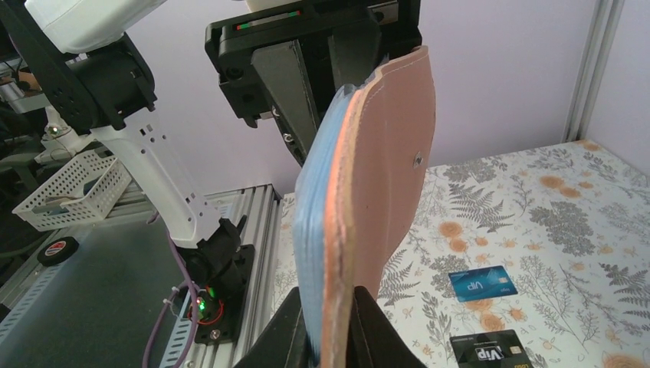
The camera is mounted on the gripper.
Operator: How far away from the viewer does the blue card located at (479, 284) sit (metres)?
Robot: Depth: 0.497 m.
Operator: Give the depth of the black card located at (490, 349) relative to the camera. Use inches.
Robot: Estimated at 16.5 in.
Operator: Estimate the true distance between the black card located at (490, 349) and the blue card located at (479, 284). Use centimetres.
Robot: About 10.1 cm apart.
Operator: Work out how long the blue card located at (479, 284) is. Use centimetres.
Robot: Approximately 8.7 cm.
